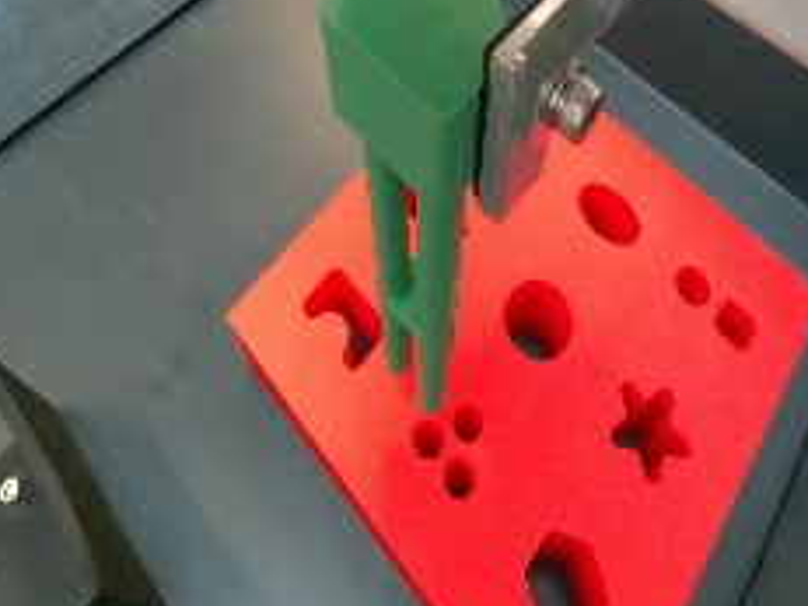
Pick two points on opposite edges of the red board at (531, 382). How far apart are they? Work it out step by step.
Real span ≈ 22.9 cm
Edge pixels: (390, 552), (694, 190)
Span in pixels = √((694 − 390)² + (552 − 190)²) = 473 px
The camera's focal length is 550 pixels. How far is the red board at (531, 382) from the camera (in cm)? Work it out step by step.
Depth = focal length × real span ÷ span in pixels = 550 × 22.9 ÷ 473 = 26.6 cm
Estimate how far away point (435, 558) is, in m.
0.24
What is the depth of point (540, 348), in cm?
32.8
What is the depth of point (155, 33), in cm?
45.0
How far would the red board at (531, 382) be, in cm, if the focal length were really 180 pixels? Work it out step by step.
Depth = focal length × real span ÷ span in pixels = 180 × 22.9 ÷ 473 = 8.7 cm
